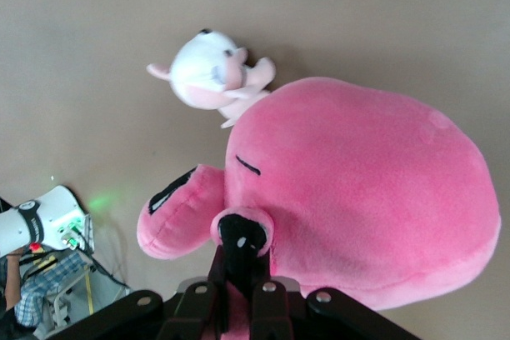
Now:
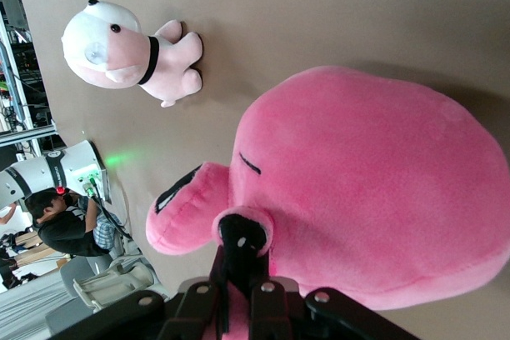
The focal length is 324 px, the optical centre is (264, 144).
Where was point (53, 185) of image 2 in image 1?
[29, 241]
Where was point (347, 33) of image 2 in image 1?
[437, 50]
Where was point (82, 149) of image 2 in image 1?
[59, 196]
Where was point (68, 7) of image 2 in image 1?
[50, 43]
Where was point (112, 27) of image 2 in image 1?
[227, 52]
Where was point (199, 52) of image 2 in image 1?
[273, 74]
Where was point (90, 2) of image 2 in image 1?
[204, 32]
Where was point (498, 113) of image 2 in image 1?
out of view
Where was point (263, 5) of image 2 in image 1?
[353, 32]
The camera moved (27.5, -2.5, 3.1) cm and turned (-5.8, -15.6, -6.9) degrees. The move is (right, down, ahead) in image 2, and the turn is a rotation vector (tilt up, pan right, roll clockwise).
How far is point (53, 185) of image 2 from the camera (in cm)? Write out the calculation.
Same point in image 1: (29, 241)
Lens distortion: small
Corrected for the turn = (29, 241) rotated by (5.8, 15.6, 6.9) degrees = (140, 176)
Disparity in x = 140 - 53 = 87 px
Pixels from centre = 140 - 264 = -124 px
Depth = (focal length · move right - pixels from centre · move ahead) / disparity = (324 · 27.5 - (-124) · 3.1) / 87 = (8910 - (-384.4)) / 87 = 9294.4 / 87 = 106.8 cm
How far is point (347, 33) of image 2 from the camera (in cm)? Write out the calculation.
Same point in image 1: (437, 50)
Lens distortion: small
Corrected for the turn = (437, 50) rotated by (5.8, 15.6, 6.9) degrees = (600, 20)
Disparity in x = 600 - 347 = 253 px
Pixels from centre = 600 - 264 = 336 px
Depth = (focal length · move right - pixels from centre · move ahead) / disparity = (324 · 27.5 - 336 · 3.1) / 253 = (8910 - 1041.6) / 253 = 7868.4 / 253 = 31.1 cm
